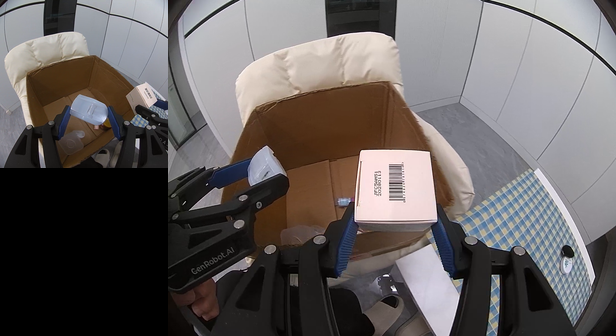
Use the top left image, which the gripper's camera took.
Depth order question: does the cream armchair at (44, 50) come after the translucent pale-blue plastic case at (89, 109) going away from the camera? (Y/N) Y
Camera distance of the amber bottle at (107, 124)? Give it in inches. Somewhere near 11.3 inches.
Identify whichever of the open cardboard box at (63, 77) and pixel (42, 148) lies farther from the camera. The more distant is the open cardboard box at (63, 77).
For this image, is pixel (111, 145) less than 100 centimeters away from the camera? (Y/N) Y
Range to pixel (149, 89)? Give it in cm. 13.0 centimeters from the camera.
